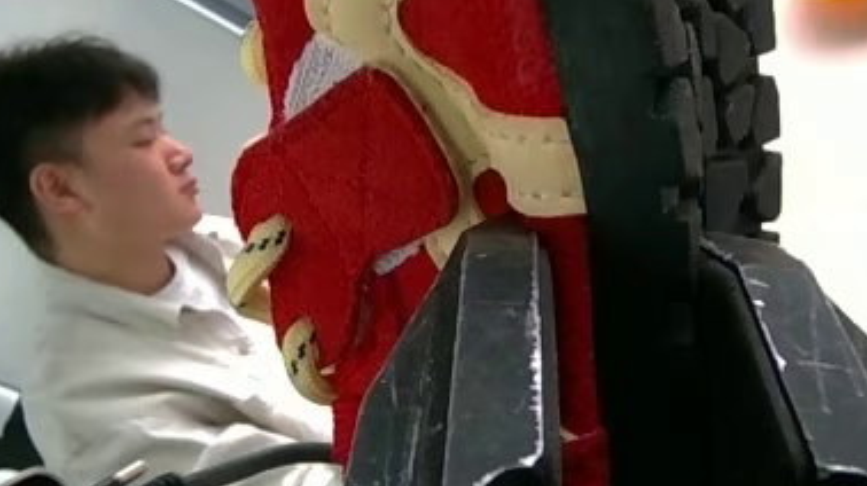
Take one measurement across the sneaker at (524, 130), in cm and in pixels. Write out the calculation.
Real span ≈ 7.2 cm
Edges: (241, 157), (778, 107)
Span in pixels = sqrt((778 - 241)^2 + (157 - 107)^2) = 539 px
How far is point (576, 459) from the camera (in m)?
0.087
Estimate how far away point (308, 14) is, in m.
0.098
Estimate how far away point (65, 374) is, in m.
0.844
